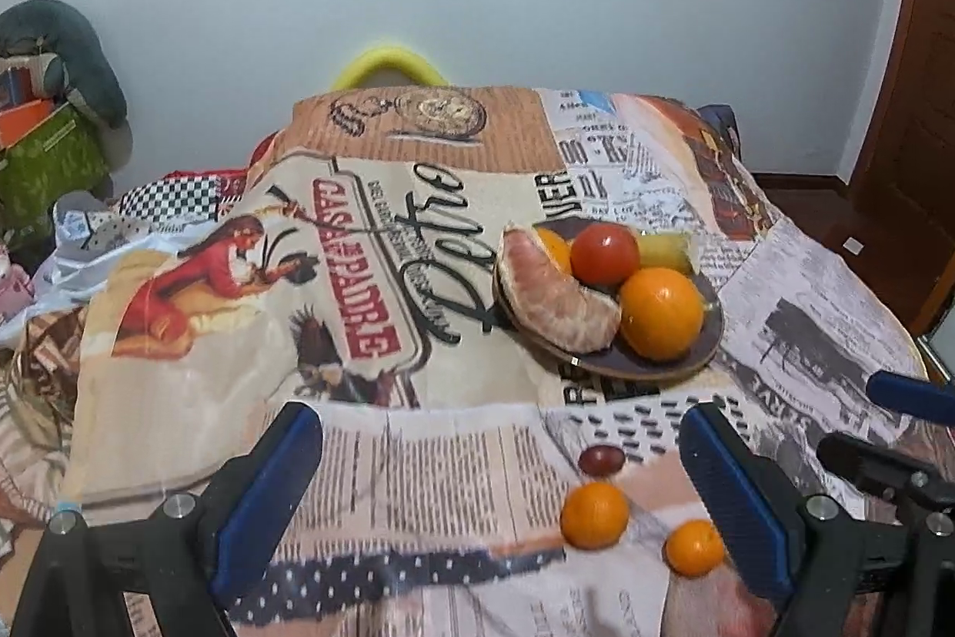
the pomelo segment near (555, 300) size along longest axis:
0.097 m
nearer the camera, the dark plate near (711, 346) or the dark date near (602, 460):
the dark date
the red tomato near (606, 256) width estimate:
0.050 m
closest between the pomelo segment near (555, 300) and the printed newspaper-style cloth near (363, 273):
the pomelo segment
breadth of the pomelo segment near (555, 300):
0.049 m
